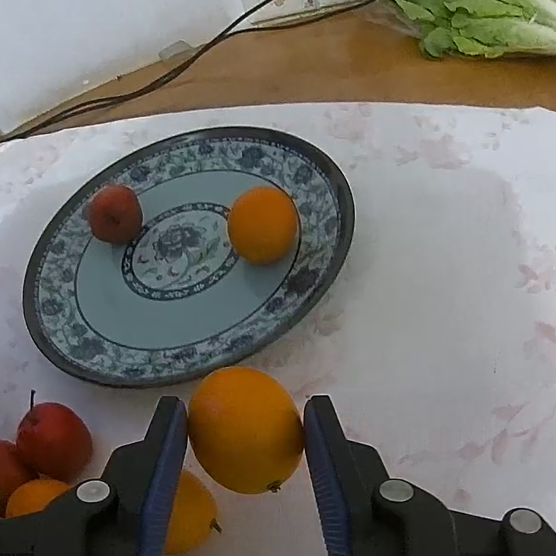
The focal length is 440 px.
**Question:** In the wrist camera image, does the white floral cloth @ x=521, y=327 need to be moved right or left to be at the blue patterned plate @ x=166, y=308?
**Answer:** left

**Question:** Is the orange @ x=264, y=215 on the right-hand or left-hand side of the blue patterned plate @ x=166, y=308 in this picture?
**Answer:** right

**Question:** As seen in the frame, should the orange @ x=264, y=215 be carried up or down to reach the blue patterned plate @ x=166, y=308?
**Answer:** down

